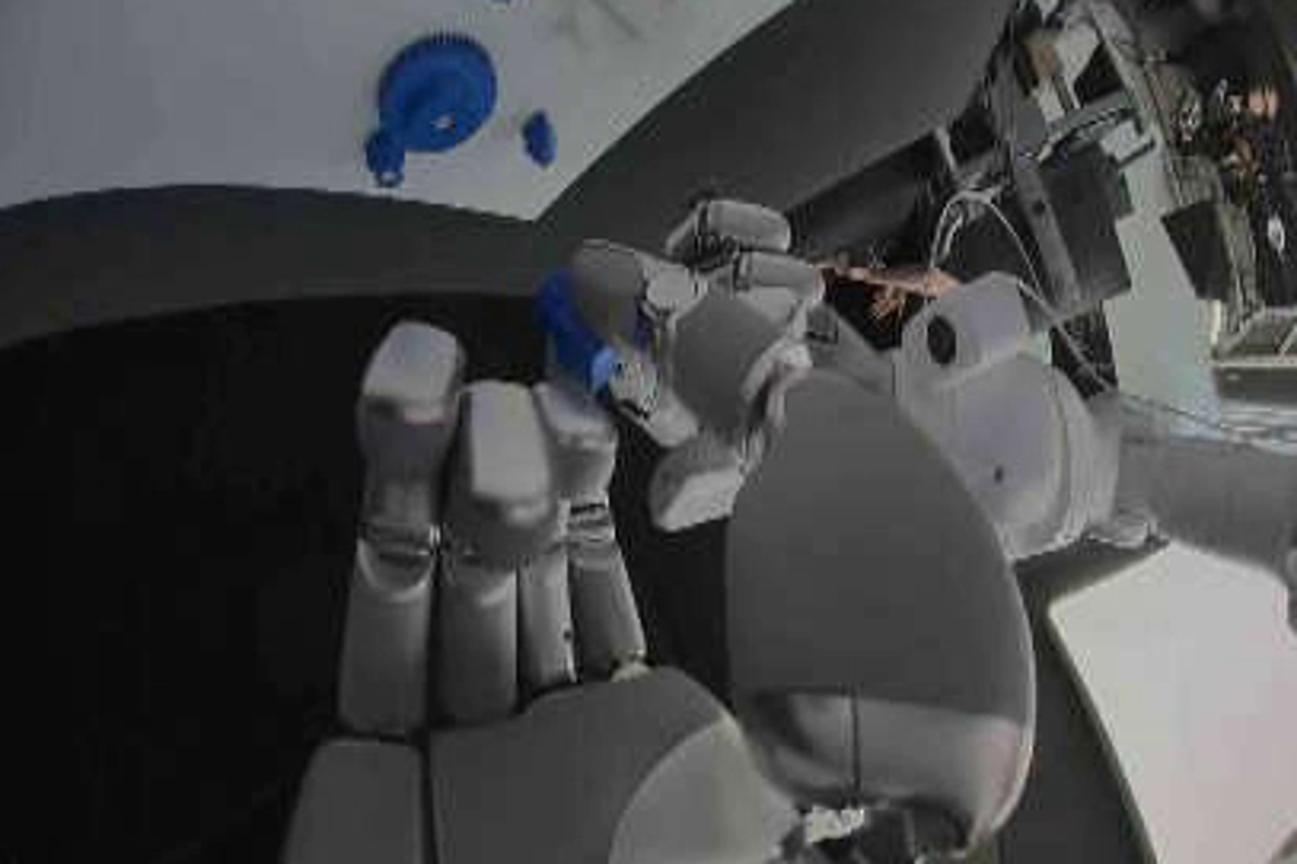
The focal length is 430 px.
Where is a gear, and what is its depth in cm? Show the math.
Pixel: (428, 94)
Edges: (438, 36), (438, 148)
Apparent size = 148 - 36 = 112 px
Actual size ≈ 4.6 cm
Distance from the camera = focal length * actual size / apparent size = 430 * 4.6 / 112 = 17.7 cm
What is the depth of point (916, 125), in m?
0.471
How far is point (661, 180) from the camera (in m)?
0.398
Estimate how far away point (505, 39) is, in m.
0.174
